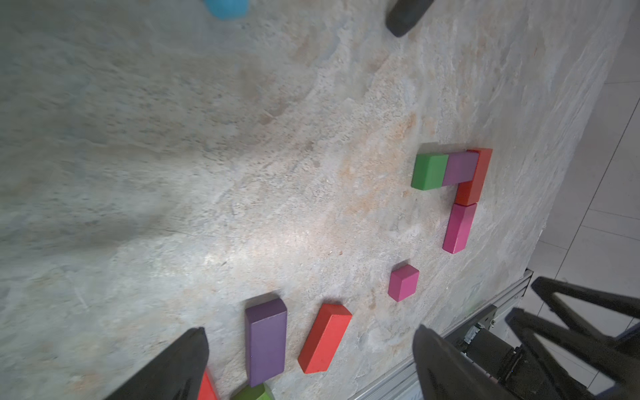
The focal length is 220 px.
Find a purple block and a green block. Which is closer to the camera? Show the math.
Purple block: at (265, 317), depth ≈ 16.0 cm
Green block: at (430, 167), depth ≈ 20.3 cm
Depths: 16.0 < 20.3
Closer to the camera: purple block
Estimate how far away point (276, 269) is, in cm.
16.8
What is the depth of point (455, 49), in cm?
19.4
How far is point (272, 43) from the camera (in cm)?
12.1
